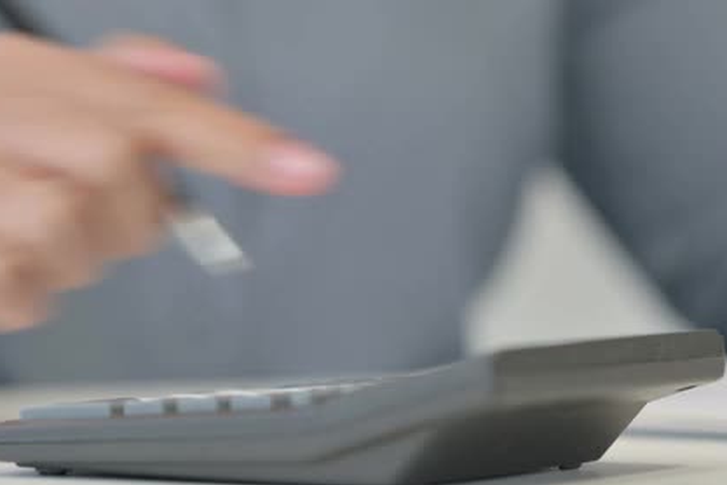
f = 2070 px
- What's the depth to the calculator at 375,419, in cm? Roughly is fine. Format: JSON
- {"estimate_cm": 46}
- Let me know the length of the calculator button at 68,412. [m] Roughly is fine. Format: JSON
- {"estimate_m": 0.02}
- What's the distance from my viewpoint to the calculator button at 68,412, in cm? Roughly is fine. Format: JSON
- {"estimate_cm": 52}
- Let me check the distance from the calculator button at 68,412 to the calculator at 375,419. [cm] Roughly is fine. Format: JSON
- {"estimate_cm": 9}
